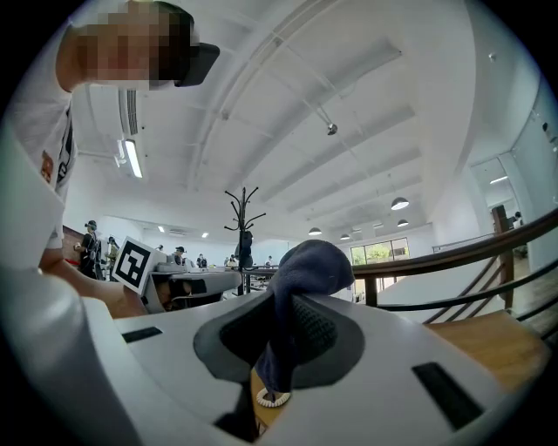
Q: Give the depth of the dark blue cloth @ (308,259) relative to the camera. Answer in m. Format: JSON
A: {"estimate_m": 0.114}
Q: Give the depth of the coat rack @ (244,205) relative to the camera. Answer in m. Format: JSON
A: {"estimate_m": 1.515}
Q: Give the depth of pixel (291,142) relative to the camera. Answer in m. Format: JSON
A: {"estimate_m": 3.494}
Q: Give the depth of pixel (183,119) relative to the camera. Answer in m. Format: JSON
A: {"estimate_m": 2.223}
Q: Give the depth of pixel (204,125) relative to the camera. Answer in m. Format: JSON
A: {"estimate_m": 2.514}
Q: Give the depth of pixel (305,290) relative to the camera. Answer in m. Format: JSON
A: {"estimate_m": 0.102}
